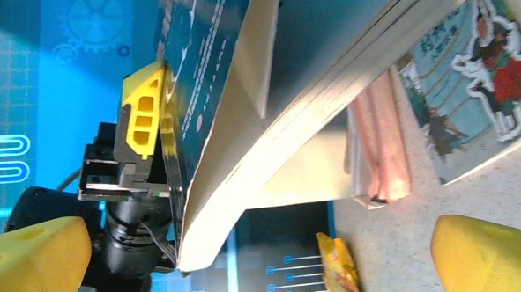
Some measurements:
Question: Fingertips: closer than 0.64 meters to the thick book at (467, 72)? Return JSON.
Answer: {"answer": true}

